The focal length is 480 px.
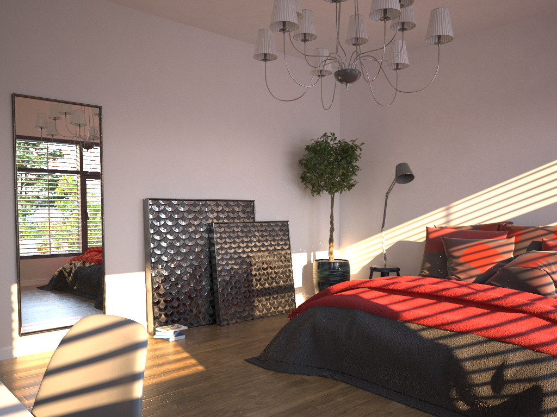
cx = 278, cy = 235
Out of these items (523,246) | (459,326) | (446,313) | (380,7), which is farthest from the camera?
(523,246)

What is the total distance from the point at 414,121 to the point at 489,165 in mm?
1013

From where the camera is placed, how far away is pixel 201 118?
4775mm

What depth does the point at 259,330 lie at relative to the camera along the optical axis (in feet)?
14.8

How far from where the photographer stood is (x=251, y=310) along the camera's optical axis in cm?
495

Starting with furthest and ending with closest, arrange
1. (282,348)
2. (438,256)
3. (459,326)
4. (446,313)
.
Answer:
(438,256), (282,348), (446,313), (459,326)

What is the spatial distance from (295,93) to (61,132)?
2.74 metres

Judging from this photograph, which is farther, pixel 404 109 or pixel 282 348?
pixel 404 109

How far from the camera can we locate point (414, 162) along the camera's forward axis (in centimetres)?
541

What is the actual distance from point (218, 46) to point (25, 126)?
6.82ft

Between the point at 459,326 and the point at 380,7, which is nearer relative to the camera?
the point at 380,7

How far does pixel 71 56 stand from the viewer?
392cm

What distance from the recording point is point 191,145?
4.71 metres

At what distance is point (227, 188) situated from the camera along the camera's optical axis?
5022 mm

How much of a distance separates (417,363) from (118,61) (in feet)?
11.3

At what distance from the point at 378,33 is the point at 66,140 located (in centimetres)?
316

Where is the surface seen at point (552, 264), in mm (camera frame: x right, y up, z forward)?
(2001, -213, 3511)

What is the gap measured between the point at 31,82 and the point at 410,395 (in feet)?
11.6

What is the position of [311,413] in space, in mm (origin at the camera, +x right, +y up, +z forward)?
(187, -999, 2690)

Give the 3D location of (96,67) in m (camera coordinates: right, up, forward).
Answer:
(-1.54, 1.41, 4.05)

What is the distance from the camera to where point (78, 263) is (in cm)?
400

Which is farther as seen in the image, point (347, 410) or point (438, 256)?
point (438, 256)

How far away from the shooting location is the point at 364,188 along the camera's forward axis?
19.5 feet
